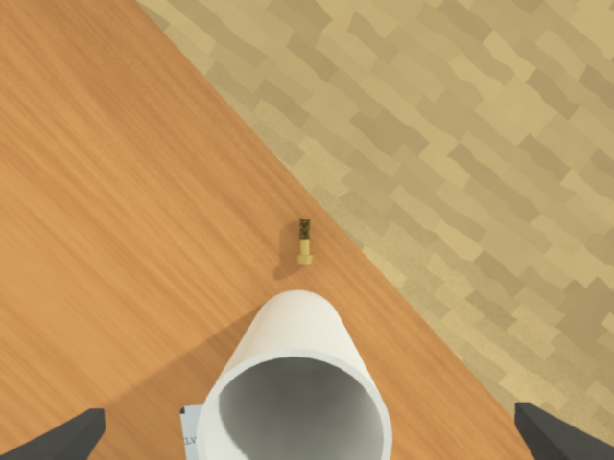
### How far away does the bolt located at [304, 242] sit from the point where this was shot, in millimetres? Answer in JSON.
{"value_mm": 298}

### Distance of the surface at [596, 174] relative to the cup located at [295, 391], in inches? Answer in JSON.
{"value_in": 7.7}

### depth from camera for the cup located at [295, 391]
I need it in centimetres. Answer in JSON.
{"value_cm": 29.7}

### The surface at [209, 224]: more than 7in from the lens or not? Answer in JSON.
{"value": true}

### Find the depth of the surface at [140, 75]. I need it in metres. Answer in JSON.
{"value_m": 0.290}

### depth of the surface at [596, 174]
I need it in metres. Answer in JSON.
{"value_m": 0.300}

